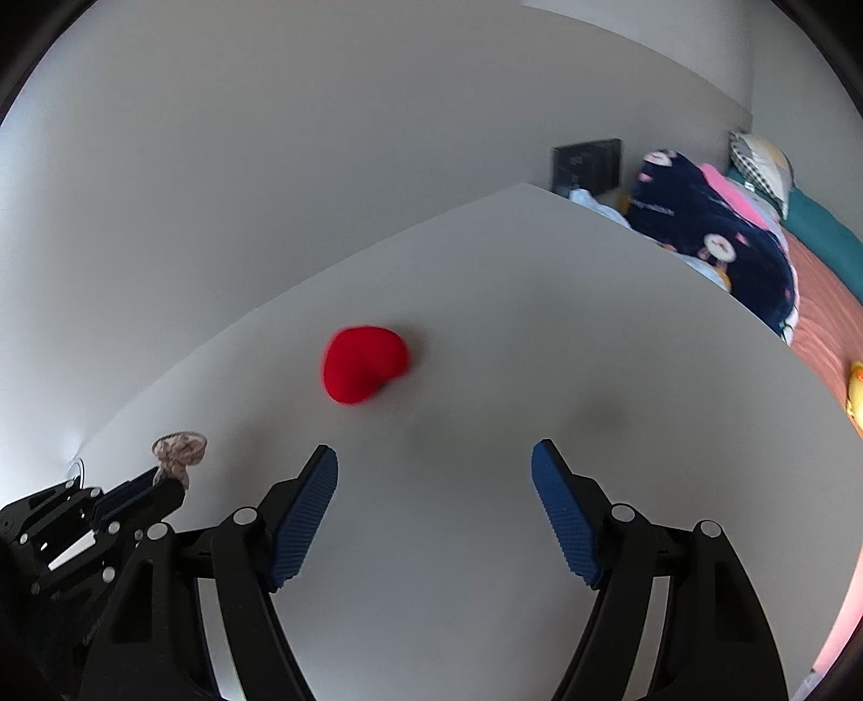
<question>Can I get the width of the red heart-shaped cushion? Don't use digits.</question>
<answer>five centimetres</answer>
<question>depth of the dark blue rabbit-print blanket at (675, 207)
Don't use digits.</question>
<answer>thirty-two centimetres</answer>
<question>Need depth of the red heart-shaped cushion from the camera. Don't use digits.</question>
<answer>seventeen centimetres</answer>
